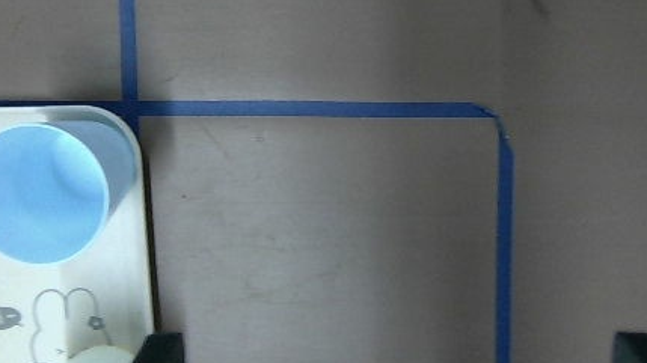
> Suppose a hand presses on the camera-view left side of the pale blue cup and shoves it sideways; will the pale blue cup go toward the gripper or away from the gripper?
toward the gripper
> If you stood in front of the camera looking at it, would the pale blue cup be on your left?
no
